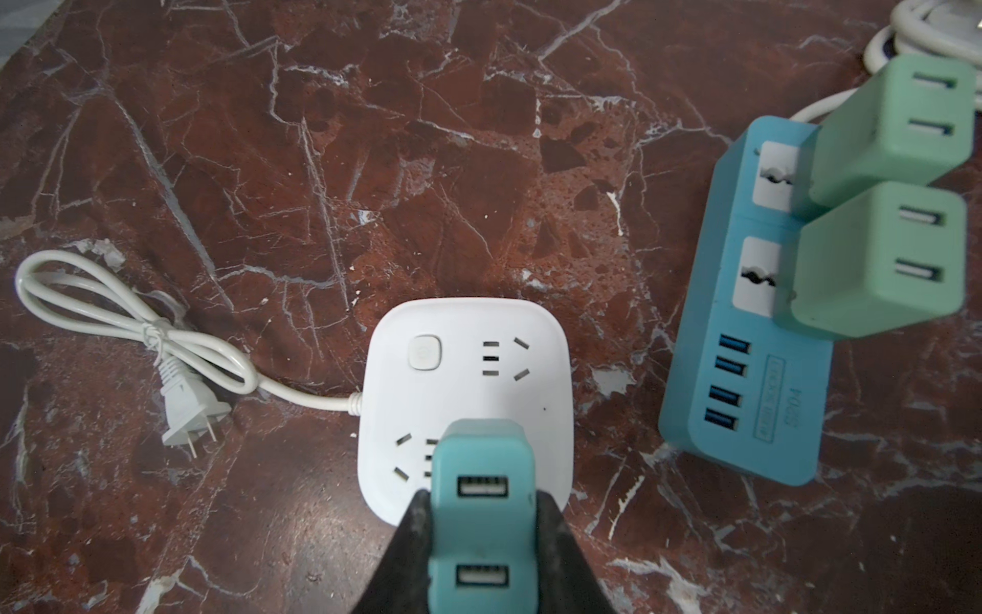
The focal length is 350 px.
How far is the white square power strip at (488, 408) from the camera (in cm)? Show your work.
Real size: about 9.8 cm
Edge pixels: (361, 414), (572, 405)
Size in the image = sqrt((572 - 361)^2 + (414 - 405)^2) = 211 px
Depth = focal length * real size / size in the image = 350 * 9.8 / 211 = 16.3 cm
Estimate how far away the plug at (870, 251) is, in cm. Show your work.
Real size: about 4.9 cm
Edge pixels: (868, 334), (873, 186)
Size in the image = sqrt((873 - 868)^2 + (334 - 186)^2) = 148 px
Depth = focal length * real size / size in the image = 350 * 4.9 / 148 = 11.6 cm
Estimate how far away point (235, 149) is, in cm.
24.8
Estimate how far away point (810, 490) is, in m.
0.161
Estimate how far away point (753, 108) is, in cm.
20.9
